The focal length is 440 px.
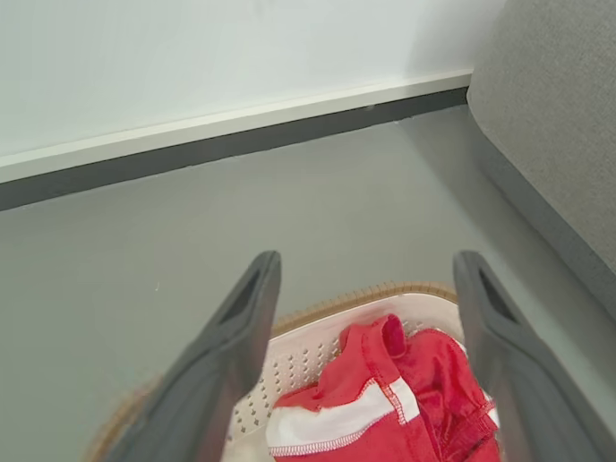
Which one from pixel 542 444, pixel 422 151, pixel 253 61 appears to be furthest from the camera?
pixel 422 151

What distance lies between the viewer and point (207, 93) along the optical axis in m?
0.52

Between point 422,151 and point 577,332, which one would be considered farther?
point 422,151

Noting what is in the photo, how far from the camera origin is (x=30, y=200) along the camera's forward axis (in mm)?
529

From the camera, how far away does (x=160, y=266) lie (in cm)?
49.4

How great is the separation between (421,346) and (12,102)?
44.4 cm

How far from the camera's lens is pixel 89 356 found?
0.43m

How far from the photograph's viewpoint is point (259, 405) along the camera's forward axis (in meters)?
0.36

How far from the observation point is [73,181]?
53.5cm

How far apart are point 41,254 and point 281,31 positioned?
35.6cm

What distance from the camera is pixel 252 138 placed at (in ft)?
1.91

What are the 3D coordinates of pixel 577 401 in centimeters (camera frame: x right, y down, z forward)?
(4.5, 2.9, 6.5)

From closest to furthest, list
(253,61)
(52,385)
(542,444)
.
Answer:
(542,444) → (52,385) → (253,61)

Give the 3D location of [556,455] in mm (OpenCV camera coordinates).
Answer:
(39, 35, 61)

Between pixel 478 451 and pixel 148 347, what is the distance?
318 millimetres

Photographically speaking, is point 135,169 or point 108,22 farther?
point 135,169

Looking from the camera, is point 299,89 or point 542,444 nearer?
point 542,444

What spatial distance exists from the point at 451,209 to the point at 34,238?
19.51 inches

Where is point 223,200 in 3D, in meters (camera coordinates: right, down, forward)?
(-0.101, -0.038, 0.554)

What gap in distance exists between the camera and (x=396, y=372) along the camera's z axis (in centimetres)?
28.9

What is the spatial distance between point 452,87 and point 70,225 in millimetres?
540

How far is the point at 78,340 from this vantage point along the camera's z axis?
44.1cm

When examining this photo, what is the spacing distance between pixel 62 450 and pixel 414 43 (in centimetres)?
59.3
